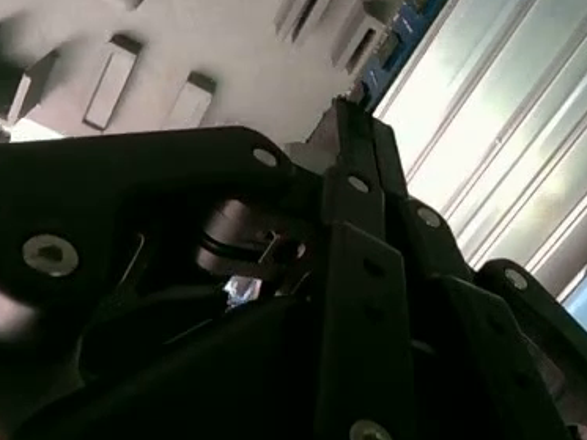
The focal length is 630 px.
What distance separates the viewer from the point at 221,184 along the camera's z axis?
0.105 meters

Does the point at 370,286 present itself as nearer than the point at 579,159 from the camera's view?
Yes

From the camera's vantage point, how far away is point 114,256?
0.266ft

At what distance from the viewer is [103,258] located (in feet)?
0.259

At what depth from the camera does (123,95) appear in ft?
1.206

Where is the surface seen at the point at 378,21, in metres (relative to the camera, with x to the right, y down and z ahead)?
(0.045, -0.105, 0.322)

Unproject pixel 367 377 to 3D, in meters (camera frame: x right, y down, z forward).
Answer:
(0.009, 0.019, 0.076)

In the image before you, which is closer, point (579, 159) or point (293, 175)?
point (293, 175)

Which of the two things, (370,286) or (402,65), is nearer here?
(370,286)

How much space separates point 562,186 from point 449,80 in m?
0.111

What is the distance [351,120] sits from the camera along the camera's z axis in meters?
0.159

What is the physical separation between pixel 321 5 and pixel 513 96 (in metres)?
0.137

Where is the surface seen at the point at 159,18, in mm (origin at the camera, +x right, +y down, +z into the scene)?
(-74, -113, 344)

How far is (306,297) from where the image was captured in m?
0.096

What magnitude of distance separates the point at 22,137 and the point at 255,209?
330 mm

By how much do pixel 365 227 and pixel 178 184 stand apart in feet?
0.113

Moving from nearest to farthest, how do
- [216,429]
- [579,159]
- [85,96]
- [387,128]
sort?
1. [216,429]
2. [387,128]
3. [85,96]
4. [579,159]

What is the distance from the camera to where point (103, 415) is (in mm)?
65

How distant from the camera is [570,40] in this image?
0.356 metres

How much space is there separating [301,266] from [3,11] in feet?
1.013

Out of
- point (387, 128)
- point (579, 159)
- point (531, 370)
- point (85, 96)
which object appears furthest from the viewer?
point (579, 159)

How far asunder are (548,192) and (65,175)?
0.379 metres

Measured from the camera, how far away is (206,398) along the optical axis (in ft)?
0.236
